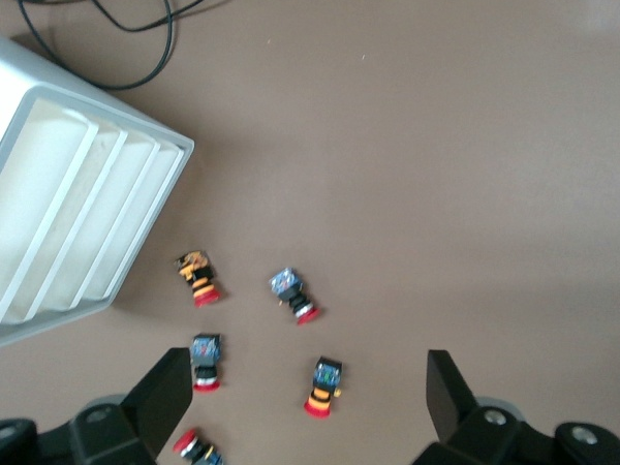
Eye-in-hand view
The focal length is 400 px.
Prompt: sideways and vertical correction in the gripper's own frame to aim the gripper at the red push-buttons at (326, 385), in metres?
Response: 0.001m to the left, 0.199m down

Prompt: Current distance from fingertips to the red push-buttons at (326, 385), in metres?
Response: approximately 0.424m

